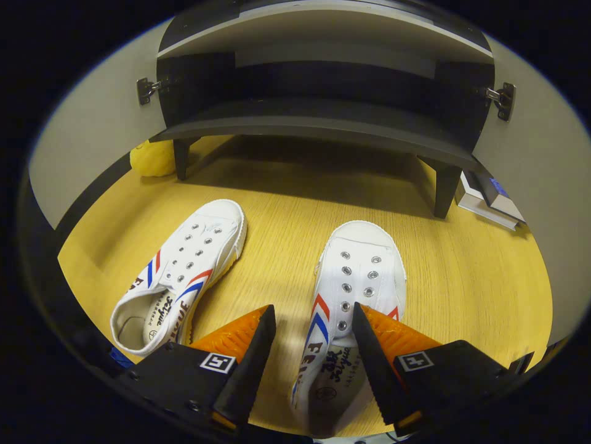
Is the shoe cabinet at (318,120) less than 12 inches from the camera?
yes
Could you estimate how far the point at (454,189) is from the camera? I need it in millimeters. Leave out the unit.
210
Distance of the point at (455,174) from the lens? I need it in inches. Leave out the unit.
7.7
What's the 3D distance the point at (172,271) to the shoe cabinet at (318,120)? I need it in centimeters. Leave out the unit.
23.6
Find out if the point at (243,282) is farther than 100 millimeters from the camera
yes
